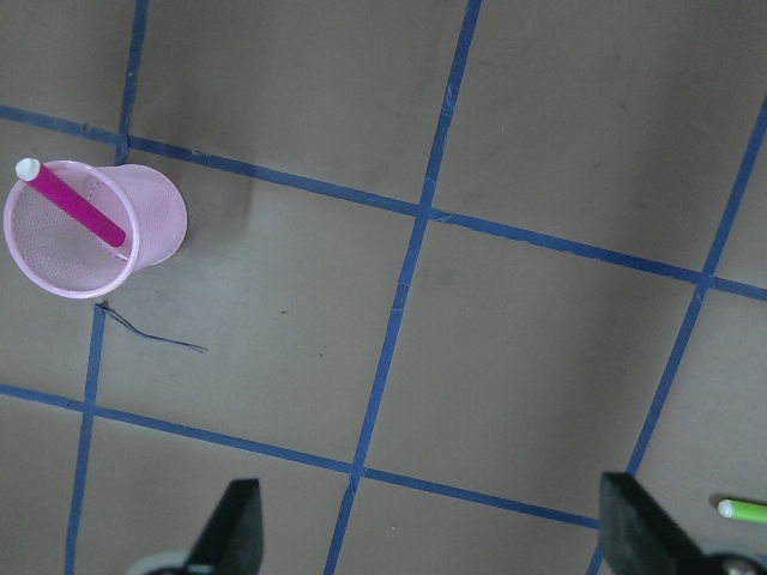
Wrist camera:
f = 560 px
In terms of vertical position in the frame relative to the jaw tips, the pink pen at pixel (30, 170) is further up.
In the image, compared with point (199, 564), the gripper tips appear higher.
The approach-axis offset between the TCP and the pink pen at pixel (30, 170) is 18.8 cm.
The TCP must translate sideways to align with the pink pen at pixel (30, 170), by 22.7 cm left.
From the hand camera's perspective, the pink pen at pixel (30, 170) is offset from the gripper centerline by 10.8 cm up.
